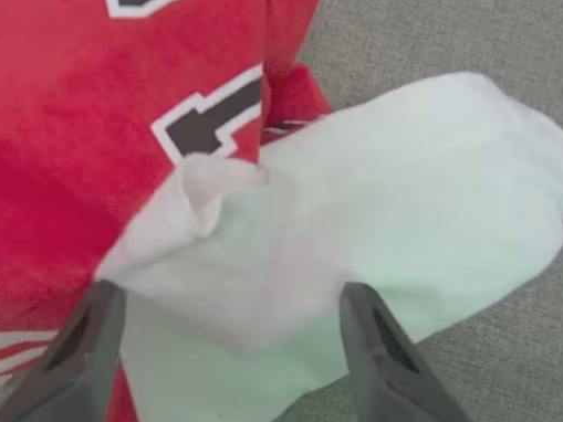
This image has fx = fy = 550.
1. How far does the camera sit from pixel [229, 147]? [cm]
9.2 centimetres
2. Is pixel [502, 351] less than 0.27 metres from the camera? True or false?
True
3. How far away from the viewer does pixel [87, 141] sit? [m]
0.090 metres
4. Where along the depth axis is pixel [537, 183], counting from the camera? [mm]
121 millimetres
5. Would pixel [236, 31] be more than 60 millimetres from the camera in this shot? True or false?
True
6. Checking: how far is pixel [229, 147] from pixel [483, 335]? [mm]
116 millimetres
